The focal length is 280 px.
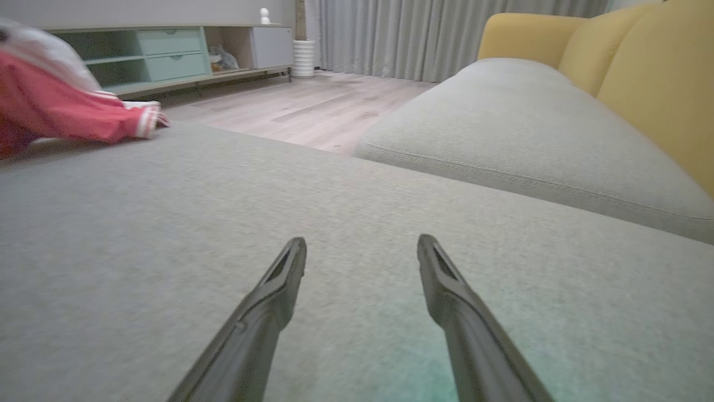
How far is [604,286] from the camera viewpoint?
147 mm

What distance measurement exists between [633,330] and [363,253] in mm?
134

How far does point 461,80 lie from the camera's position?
931 millimetres

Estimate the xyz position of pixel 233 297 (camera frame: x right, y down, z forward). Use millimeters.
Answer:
(-59, 35, 130)

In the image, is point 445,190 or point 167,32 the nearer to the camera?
point 445,190

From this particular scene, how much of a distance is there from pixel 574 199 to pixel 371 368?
398 mm

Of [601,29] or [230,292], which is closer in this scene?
[230,292]

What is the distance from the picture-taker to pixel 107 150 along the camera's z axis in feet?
0.950

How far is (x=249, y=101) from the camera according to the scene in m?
2.086

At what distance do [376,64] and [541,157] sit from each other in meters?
3.477

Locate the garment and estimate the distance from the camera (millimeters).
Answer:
[61,106], 285 millimeters

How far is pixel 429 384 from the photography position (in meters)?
0.101

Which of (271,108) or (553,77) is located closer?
(553,77)

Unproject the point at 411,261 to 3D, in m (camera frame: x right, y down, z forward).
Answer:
(0.030, 0.021, 0.155)

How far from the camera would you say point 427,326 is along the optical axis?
4.73 inches

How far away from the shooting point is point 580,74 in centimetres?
128.5

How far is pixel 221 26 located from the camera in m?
2.051
